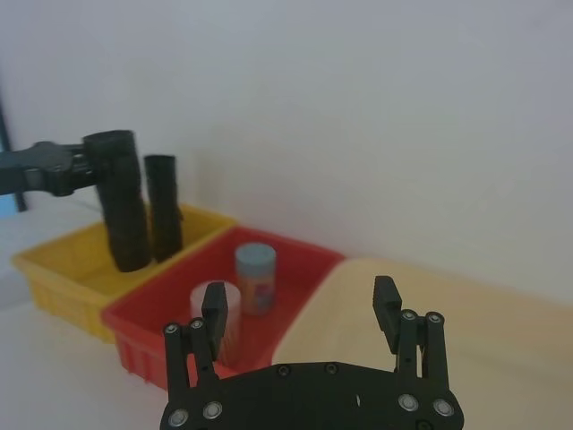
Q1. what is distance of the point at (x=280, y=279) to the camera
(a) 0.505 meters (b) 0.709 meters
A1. a

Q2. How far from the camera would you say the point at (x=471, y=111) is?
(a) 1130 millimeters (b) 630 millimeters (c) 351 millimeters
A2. c

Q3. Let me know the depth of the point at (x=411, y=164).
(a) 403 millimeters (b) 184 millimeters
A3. a

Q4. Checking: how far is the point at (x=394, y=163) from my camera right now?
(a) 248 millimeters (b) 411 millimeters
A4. b

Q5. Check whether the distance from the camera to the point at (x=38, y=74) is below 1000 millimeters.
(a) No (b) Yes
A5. b

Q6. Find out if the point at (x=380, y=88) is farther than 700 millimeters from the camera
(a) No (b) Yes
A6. a

